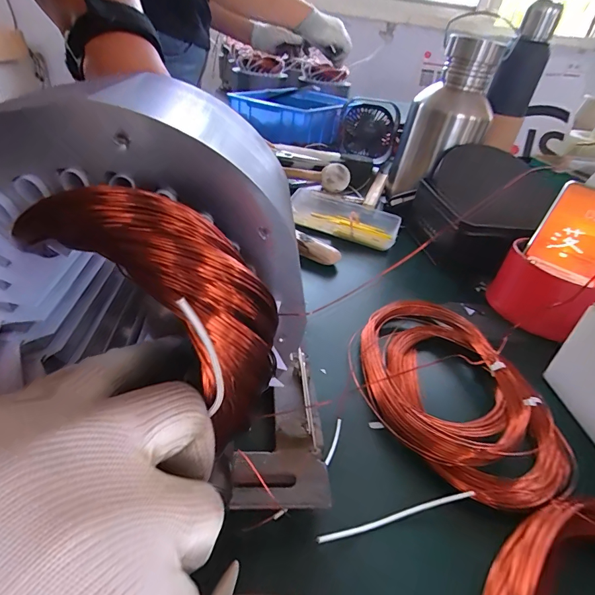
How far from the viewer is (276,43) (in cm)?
103.4

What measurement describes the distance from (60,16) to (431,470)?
1.364ft

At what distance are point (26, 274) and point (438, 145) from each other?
639 millimetres

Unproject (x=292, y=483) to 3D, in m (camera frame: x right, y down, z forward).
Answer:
(-0.003, 0.099, 0.201)

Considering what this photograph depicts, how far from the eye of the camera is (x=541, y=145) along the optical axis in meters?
0.83

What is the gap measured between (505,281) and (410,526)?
286 millimetres

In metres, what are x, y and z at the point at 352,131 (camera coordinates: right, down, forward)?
(0.120, -0.359, 0.817)

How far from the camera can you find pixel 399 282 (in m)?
0.46

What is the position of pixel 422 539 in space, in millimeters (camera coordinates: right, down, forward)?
(71, 136, 212)

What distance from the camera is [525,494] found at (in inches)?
8.94

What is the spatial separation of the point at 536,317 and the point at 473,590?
0.28 m

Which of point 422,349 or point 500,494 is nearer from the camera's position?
point 500,494

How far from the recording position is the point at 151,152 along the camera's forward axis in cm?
11.9

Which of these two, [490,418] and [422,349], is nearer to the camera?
[490,418]

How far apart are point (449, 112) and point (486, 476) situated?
1.668 ft

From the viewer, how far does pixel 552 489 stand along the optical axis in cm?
22.8

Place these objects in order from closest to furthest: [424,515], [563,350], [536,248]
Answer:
1. [424,515]
2. [563,350]
3. [536,248]

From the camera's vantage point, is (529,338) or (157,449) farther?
(529,338)

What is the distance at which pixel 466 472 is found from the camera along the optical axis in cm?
23.8

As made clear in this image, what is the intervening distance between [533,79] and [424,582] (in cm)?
94.0

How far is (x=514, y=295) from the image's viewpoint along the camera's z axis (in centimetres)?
39.7

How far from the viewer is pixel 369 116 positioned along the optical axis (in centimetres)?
79.5

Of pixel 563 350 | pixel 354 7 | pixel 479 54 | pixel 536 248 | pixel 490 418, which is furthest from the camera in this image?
pixel 354 7
